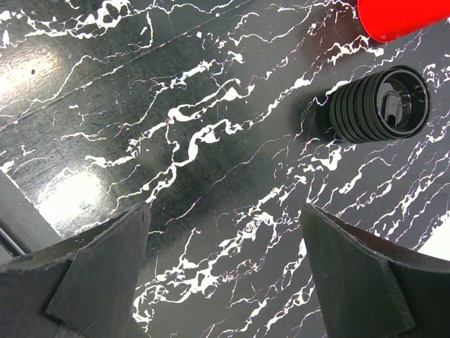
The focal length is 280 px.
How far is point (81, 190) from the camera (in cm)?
29.7
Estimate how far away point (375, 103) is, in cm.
32.7
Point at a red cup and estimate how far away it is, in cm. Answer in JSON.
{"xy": [388, 20], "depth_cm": 39.4}
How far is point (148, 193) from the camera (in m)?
0.324
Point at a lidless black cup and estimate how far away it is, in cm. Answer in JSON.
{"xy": [384, 105], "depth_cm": 34.9}
